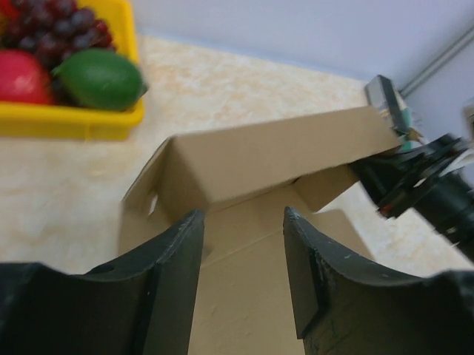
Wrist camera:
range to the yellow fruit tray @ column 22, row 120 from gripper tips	29.5 centimetres
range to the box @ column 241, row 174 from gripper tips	6.5 centimetres
